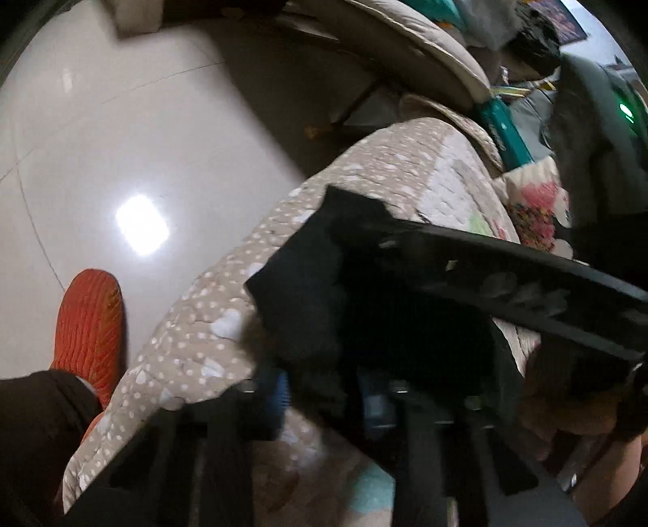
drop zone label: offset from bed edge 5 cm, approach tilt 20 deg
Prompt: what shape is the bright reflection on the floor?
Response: roughly a four-sided patch

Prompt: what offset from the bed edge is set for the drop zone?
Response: 5 cm

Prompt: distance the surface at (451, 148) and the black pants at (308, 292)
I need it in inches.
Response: 13.0

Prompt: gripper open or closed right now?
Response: hard to tell, cloth hides the tips

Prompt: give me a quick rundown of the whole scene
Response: Looks like a bedroom seen from above, with a beige patterned quilt running through the middle and a pale shiny tiled floor on the left. Black cloth and dark gripper parts cover much of the foreground, and someone's foot in an orange slipper is at the left edge. Pillows and assorted clutter are piled toward the top right.

